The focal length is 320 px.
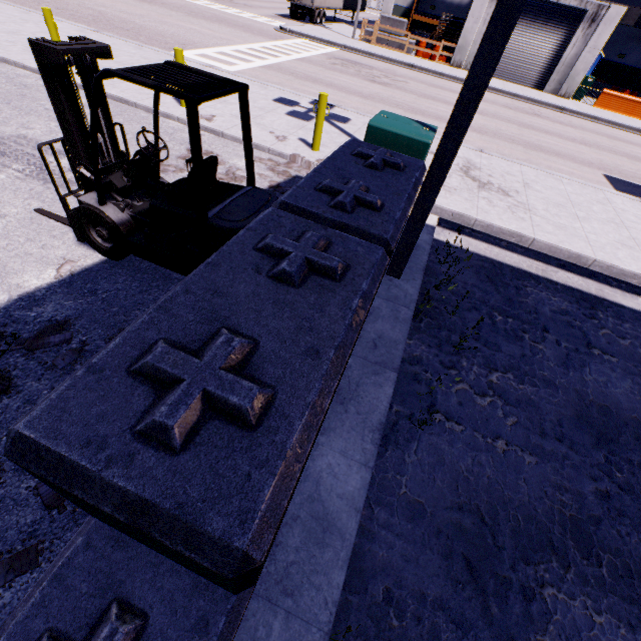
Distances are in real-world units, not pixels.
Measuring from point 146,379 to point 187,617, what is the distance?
1235 mm

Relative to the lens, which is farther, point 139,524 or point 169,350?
point 169,350

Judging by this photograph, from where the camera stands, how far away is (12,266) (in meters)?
3.96

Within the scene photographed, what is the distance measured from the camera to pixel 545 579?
132 inches

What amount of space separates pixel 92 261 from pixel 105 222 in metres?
0.69

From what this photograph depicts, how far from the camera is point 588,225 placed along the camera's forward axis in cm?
771

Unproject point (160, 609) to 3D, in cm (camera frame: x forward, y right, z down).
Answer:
(155, -77, 140)

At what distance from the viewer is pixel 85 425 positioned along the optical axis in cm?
111

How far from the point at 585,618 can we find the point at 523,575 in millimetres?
626

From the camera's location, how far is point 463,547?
3.42m

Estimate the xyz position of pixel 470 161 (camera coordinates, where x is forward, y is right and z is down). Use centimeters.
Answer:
(948, 443, -469)

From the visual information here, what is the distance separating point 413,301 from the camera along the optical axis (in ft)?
16.4

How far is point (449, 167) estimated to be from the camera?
4.02 meters

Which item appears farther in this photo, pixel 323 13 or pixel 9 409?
pixel 323 13

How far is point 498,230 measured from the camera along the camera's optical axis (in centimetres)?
692

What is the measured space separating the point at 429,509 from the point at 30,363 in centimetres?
446

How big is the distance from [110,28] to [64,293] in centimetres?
1772

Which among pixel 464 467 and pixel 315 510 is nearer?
pixel 315 510

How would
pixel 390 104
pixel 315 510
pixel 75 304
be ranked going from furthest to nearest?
pixel 390 104
pixel 75 304
pixel 315 510

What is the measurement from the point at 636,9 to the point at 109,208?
3953cm

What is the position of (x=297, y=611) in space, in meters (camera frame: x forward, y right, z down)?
(2.35, -0.17, 2.14)

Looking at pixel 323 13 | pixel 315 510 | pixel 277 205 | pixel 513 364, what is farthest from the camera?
pixel 323 13

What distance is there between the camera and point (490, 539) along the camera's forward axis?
3508 mm
